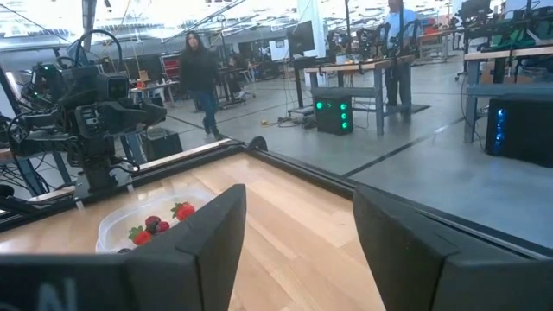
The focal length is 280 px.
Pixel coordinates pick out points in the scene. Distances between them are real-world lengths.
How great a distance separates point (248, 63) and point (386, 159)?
3.11 metres

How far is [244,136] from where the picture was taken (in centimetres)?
378.0

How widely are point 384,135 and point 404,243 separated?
11.099ft

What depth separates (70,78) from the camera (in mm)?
539

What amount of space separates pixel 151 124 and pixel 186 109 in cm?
441.0

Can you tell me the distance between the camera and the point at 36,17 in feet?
12.04

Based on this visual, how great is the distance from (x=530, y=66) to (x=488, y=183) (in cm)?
142.0

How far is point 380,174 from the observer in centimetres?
237.1

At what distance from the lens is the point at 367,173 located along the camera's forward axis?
2.42 m

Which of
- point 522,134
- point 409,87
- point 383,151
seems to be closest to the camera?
point 522,134

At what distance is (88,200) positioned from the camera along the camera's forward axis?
0.62m

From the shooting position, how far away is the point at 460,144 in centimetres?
268.2

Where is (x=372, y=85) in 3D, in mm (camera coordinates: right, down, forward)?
(1181, -817, 3397)

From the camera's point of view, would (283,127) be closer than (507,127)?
No

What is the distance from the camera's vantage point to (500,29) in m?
2.33

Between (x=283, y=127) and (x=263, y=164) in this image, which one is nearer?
(x=263, y=164)

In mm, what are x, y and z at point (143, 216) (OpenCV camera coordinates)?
(-226, 108, 473)

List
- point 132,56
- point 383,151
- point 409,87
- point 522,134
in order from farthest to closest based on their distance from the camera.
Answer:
point 132,56 → point 409,87 → point 383,151 → point 522,134

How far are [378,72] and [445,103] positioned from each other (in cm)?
165.3

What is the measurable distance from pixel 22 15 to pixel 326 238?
16.537ft

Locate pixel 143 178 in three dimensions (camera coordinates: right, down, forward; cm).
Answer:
(-32.7, 6.3, 68.6)

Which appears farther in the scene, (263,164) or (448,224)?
(263,164)

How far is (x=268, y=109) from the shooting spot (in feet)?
15.59
